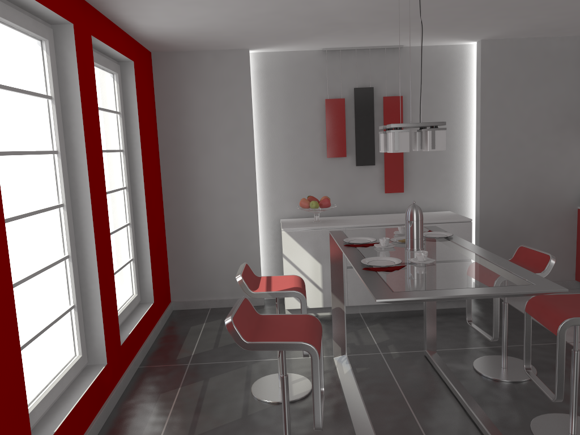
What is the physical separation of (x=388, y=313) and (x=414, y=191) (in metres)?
1.38

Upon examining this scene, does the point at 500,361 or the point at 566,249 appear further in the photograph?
the point at 566,249

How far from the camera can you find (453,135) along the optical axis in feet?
17.4

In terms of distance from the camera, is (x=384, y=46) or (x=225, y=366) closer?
(x=225, y=366)

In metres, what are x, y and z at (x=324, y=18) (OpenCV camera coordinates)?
(0.27, -1.54, 3.89)

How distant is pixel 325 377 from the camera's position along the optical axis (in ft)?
11.7

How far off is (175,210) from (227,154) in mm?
776

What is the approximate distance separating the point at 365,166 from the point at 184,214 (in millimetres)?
1955

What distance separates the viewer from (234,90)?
4963mm

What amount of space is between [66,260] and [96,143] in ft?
2.55

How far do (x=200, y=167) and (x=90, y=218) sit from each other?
2.04 m

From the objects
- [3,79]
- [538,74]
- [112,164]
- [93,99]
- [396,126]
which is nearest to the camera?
[3,79]

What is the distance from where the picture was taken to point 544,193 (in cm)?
522

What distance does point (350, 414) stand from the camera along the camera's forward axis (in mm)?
3047

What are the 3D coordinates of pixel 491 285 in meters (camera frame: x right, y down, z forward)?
(0.87, 0.29, 2.17)

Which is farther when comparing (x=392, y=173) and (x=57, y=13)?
(x=392, y=173)

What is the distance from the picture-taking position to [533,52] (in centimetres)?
502

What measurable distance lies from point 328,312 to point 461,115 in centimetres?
249

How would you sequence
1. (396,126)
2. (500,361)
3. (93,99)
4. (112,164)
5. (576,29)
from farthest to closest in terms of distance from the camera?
(576,29)
(112,164)
(500,361)
(93,99)
(396,126)

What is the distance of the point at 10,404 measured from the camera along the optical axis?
6.80ft

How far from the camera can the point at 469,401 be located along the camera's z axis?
121 inches

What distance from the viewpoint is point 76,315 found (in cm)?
307

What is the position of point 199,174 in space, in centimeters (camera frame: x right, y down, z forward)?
(-92, -43, 506)
